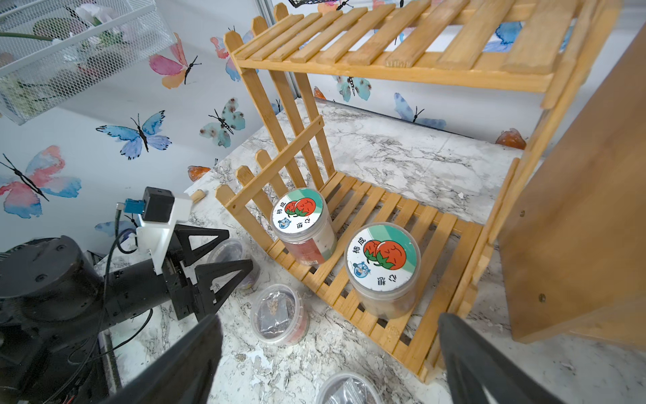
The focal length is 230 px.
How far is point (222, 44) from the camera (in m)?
0.62
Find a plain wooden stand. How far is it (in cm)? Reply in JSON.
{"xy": [535, 69], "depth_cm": 10.6}
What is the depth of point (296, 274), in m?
0.36
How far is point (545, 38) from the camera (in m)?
0.12
